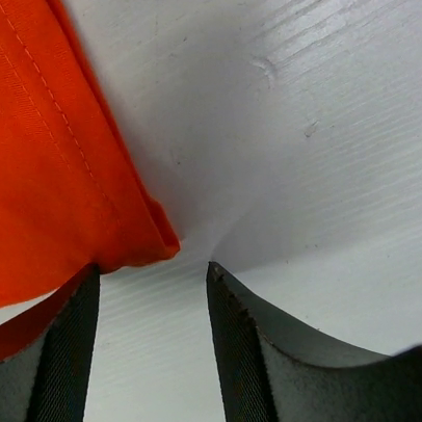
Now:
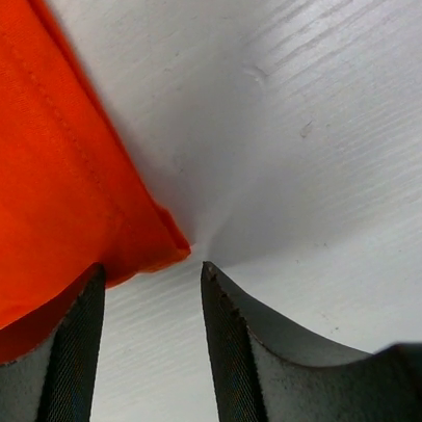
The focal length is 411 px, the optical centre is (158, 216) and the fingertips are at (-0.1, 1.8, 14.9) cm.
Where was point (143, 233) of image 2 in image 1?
[132, 227]
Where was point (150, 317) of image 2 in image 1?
[131, 311]
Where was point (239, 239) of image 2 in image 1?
[232, 238]
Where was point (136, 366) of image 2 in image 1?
[113, 359]
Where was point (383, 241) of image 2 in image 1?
[373, 246]
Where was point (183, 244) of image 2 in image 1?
[173, 241]
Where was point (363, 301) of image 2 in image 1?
[346, 304]
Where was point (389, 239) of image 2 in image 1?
[379, 244]
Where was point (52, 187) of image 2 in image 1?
[39, 172]
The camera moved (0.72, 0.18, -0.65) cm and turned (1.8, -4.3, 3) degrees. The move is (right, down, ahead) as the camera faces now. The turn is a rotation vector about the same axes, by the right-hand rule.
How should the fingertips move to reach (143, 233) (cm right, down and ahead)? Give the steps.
In image 1: (132, 227)
Lens distortion: small
Corrected for the turn = (132, 227) rotated by (-1.8, 4.3, -3) degrees = (164, 240)
Parallax in x = 164 - 143 = 21 px
Pixels from centre = 164 - 158 = 6 px
Depth = (focal length × move right - pixels from centre × move ahead) / parallax = (411 × 0.72 - 6 × (-0.65)) / 21 = (295.92 - (-3.9)) / 21 = 299.82 / 21 = 14.3 cm
Right of the camera = (x - centre x) × depth / focal length = (143 - 158) × 14.3 / 411 = -0.5 cm
Down from the camera = (y - centre y) × depth / focal length = (233 - 216) × 14.3 / 411 = 0.6 cm
From the fingertips = (right, down, depth) - fingertips = (-0.5, 0.6, 14.3) - (-0.1, 1.8, 14.9) = (-0.4, -1.2, -0.6) cm
Between the fingers? maybe
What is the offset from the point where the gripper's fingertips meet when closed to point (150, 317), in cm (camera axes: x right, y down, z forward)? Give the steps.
In image 1: (131, 311)
Lens distortion: small
Corrected for the turn = (131, 311) rotated by (-1.8, 4.3, -3) degrees = (167, 325)
Parallax in x = 167 - 150 = 17 px
Pixels from centre = 167 - 158 = 9 px
Depth = (focal length × move right - pixels from centre × move ahead) / parallax = (411 × 0.72 - 9 × (-0.65)) / 17 = (295.92 - (-5.85)) / 17 = 301.77 / 17 = 17.8 cm
Right of the camera = (x - centre x) × depth / focal length = (150 - 158) × 17.8 / 411 = -0.3 cm
Down from the camera = (y - centre y) × depth / focal length = (317 - 216) × 17.8 / 411 = 4.4 cm
From the fingertips = (right, down, depth) - fingertips = (-0.3, 4.4, 17.8) - (-0.1, 1.8, 14.9) = (-0.2, 2.6, 2.9) cm
Between the fingers? no
